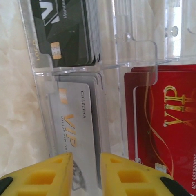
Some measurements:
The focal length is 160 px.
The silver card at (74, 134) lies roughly 0.030 m from the fingertips.
